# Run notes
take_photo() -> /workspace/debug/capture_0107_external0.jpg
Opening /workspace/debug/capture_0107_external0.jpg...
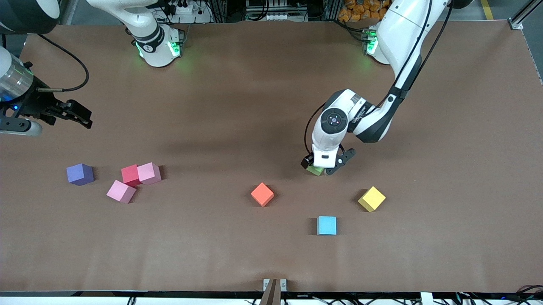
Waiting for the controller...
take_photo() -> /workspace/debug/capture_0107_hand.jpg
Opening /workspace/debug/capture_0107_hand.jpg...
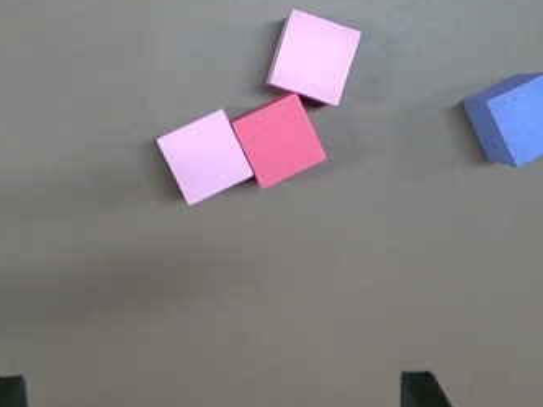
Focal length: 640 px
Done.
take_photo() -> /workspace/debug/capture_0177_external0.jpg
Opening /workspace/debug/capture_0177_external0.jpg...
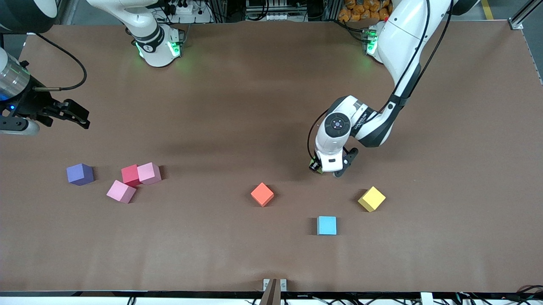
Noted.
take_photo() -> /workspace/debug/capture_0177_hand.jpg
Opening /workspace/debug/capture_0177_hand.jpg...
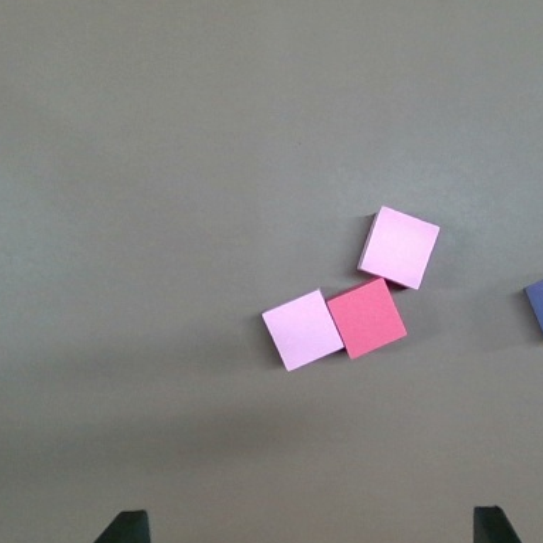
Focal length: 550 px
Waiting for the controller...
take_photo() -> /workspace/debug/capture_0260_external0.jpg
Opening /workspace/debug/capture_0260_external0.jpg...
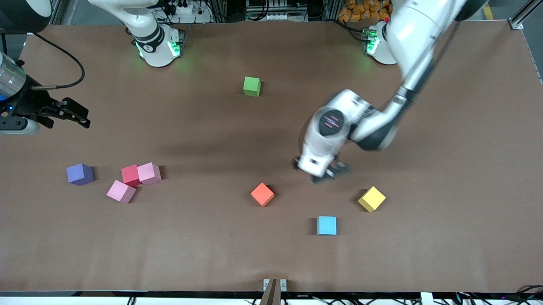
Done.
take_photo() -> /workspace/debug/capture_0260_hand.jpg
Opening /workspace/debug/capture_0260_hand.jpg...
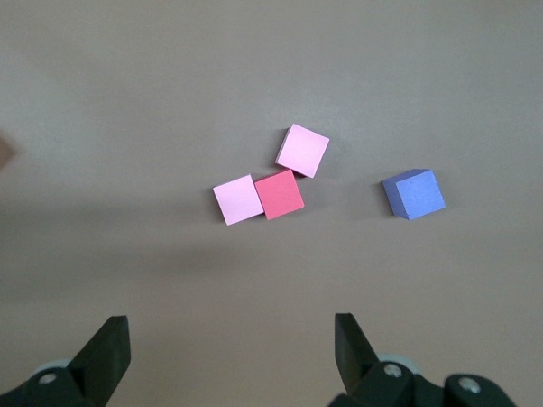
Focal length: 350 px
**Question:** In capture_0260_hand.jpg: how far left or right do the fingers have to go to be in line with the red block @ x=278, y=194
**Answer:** 48 millimetres right

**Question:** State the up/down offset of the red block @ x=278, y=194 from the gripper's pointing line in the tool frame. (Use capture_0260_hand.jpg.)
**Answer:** 15 millimetres up

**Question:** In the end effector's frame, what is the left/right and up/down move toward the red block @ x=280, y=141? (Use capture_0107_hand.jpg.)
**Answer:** 32 millimetres right / 27 millimetres up

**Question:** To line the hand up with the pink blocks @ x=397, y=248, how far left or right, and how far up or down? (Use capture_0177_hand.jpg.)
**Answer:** 59 millimetres right / 81 millimetres up

